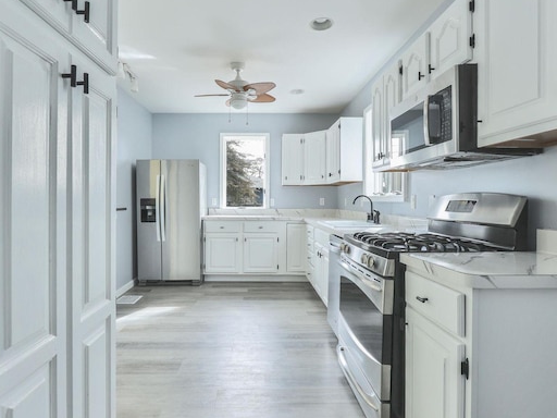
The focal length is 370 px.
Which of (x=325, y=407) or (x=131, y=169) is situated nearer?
(x=325, y=407)

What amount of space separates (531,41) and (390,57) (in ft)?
7.56

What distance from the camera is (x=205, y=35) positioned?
307 cm

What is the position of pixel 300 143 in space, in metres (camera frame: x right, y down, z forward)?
(0.32, -0.96, 5.44)

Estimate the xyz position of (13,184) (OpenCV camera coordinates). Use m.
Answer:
(-0.57, -0.05, 0.77)

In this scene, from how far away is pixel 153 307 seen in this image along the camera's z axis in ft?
12.6

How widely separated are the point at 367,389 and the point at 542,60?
1.59m

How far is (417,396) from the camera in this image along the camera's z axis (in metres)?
1.53

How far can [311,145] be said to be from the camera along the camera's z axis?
530cm

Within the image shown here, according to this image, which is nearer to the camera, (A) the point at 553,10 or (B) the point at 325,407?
(A) the point at 553,10

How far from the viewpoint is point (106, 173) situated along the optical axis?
1233 mm

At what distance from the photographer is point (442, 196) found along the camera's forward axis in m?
2.44

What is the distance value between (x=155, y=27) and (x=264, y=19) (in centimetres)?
88

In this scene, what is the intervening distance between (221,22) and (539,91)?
2282mm

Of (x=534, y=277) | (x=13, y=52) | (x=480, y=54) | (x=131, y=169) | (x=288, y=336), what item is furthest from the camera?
(x=131, y=169)

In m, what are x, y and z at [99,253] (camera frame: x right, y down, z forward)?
(-0.59, 0.14, 1.18)

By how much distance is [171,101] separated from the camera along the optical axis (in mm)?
4992

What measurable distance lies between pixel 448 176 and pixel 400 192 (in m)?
0.83

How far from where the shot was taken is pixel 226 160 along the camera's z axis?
5759mm

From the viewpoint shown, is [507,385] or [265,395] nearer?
[507,385]

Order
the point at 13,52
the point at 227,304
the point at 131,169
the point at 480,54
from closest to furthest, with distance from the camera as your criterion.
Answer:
1. the point at 13,52
2. the point at 480,54
3. the point at 227,304
4. the point at 131,169

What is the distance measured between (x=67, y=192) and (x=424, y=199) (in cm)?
253

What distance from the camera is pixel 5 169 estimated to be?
0.75m
